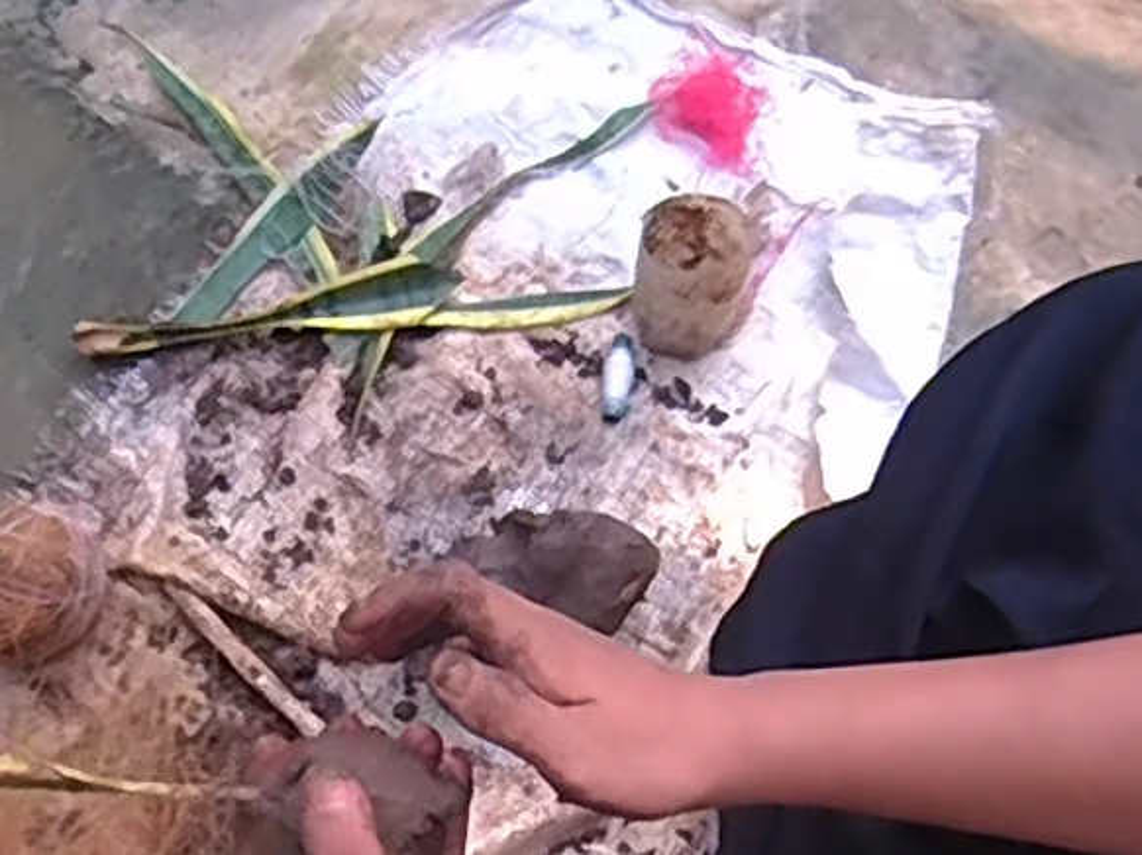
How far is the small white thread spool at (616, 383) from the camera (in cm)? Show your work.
Edges: (622, 332), (613, 423)
Real size ≈ 6.0 cm
Apparent size = √((622 − 613)² + (423 − 332)²) = 91 px
Focal length ≈ 1200 px
Depth = focal length × real size ÷ apparent size = 1200 × 6.0 ÷ 91 = 79.1 cm
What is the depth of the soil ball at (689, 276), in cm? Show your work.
Edges: (694, 194), (694, 359)
Real size ≈ 10.5 cm
Apparent size = 359 − 194 = 165 px
Depth = focal length × real size ÷ apparent size = 1200 × 10.5 ÷ 165 = 76.4 cm
